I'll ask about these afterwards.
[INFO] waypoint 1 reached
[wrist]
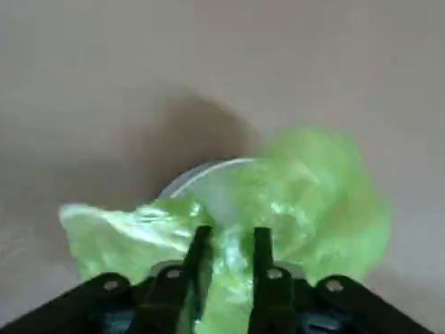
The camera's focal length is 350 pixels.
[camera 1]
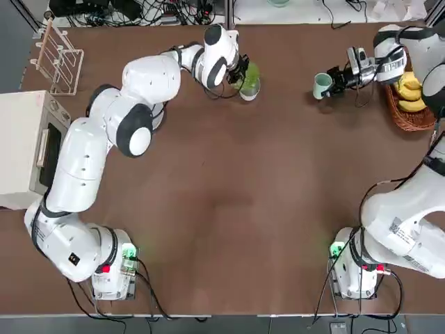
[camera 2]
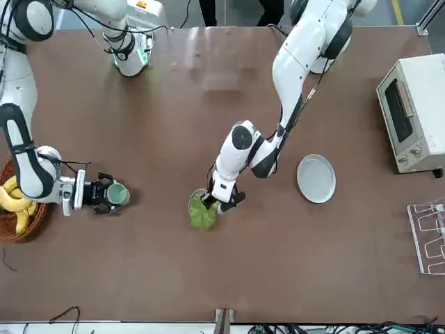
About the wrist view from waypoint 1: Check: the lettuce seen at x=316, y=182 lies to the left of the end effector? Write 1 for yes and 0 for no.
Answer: 0
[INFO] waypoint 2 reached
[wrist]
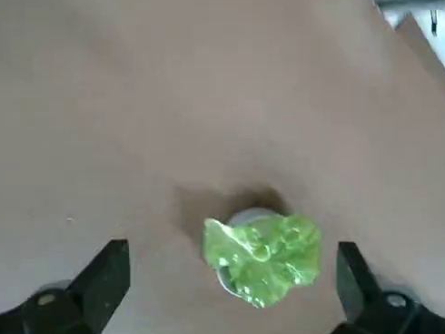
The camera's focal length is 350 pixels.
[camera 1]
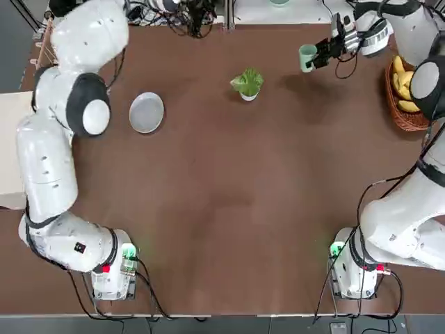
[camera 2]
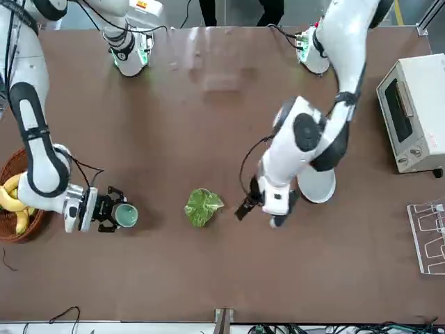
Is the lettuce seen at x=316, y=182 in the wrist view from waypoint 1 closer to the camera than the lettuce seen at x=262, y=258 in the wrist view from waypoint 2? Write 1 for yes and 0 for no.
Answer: 1
